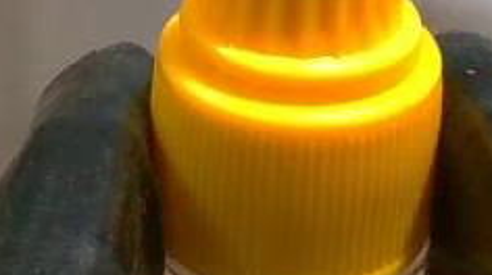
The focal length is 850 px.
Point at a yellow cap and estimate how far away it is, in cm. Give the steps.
Location: (297, 98)
Edges: (171, 18), (420, 18)
Apparent span = 420 - 171 = 249 px
True span ≈ 2.2 cm
Depth = focal length * true span / apparent span = 850 * 2.2 / 249 = 7.5 cm
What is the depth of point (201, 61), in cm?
7.4
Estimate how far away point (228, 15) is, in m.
0.07
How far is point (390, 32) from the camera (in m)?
0.07
